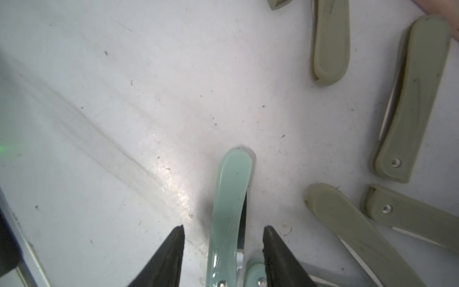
The gripper's remaining advance to be level with the pale mint fruit knife at (235, 171) is 3 cm.
Getting the TCP in line with the pale mint fruit knife at (235, 171) takes 1 cm right and 2 cm up.
